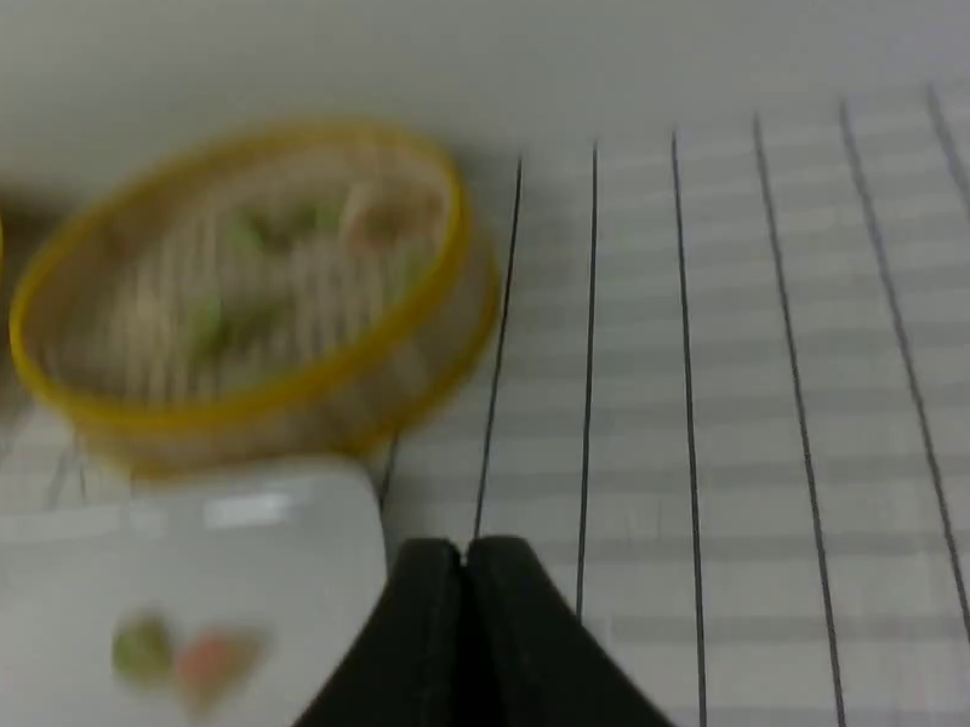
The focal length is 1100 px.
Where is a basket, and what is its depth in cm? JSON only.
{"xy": [177, 419], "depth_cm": 50.3}
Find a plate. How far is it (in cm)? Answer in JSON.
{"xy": [247, 549], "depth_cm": 49.6}
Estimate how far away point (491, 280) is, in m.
0.566
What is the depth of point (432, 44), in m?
0.643
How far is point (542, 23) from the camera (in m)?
0.623
